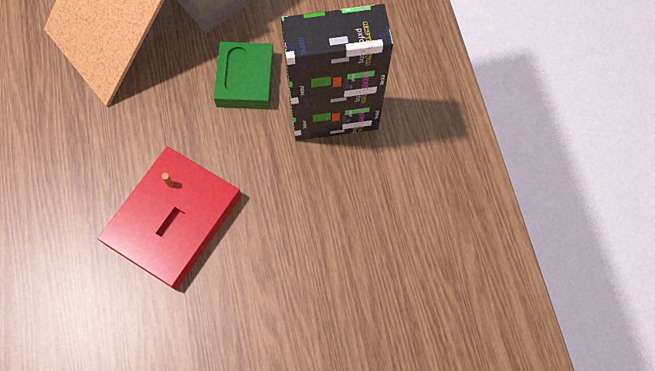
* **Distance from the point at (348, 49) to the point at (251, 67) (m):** 0.178 m
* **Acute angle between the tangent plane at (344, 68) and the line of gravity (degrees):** 0 degrees
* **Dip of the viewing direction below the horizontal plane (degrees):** 70 degrees
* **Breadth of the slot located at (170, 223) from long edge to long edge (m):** 0.012 m
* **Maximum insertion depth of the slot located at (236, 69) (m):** 0.004 m
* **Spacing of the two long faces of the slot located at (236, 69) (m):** 0.020 m
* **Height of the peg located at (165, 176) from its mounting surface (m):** 0.021 m
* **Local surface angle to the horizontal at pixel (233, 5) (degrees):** 90 degrees
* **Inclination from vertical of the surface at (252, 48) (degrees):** 90 degrees
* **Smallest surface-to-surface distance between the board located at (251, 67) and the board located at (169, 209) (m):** 0.064 m
